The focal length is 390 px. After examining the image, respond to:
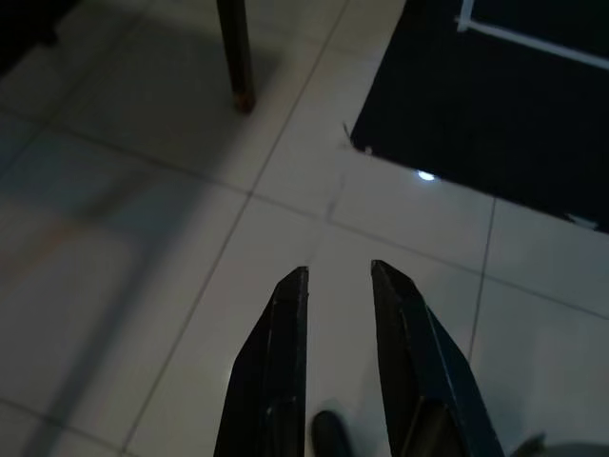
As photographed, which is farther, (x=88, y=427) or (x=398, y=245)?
(x=398, y=245)

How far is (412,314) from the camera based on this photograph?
80 mm

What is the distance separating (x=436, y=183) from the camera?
2.933 feet

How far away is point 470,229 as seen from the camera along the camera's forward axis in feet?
2.799

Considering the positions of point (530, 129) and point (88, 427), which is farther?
point (530, 129)

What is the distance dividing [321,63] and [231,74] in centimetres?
29.8

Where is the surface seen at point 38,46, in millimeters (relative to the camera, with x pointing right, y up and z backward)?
(-707, 471, -996)

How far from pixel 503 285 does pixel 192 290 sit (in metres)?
0.641

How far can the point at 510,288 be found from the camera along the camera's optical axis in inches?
31.70

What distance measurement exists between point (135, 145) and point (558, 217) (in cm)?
99.0

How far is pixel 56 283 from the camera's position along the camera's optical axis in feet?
2.579

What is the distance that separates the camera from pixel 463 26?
44.15 inches

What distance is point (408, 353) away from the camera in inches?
2.88

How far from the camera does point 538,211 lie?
882 millimetres

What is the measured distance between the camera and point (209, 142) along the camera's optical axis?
2.975 feet

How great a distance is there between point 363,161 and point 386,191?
0.305 feet

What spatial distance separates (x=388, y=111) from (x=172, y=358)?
29.36 inches

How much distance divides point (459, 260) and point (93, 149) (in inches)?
33.88

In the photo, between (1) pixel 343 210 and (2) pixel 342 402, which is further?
(1) pixel 343 210

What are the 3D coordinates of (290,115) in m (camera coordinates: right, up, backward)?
(-0.046, 0.274, -0.950)

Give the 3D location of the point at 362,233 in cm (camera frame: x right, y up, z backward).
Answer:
(11.3, -1.5, -83.3)
